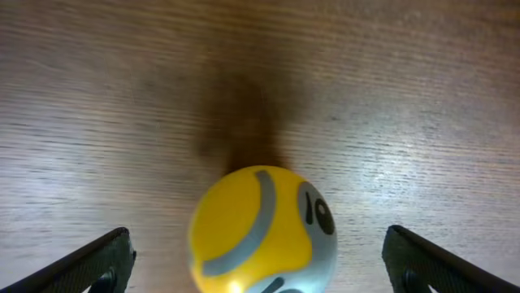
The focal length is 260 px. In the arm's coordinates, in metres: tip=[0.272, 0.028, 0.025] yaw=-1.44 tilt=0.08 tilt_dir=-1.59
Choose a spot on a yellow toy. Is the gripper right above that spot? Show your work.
Yellow toy: at (264, 240)
Where the gripper would land: (258, 240)
Offset right in the image ≈ 0.001 m
Offset up in the image ≈ 0.013 m
Image right, in the arm's axes = (cos(yaw), sin(yaw)) = (cos(-1.44), sin(-1.44)) = (0.130, -0.991)
Image up, in the arm's axes = (-sin(yaw), cos(yaw)) = (0.991, 0.130)
Move = offset right * image right + offset up * image up = 0.001 * (0.130, -0.991) + 0.013 * (0.991, 0.130) = (0.013, 0.001) m
New position = tip + move = (0.272, 0.028) + (0.013, 0.001) = (0.285, 0.029) m
Distance to move = sqrt(0.013^2 + 0.001^2) = 0.013 m
Lined up (within 0.02 m)? 0.013 < 0.02, so yes
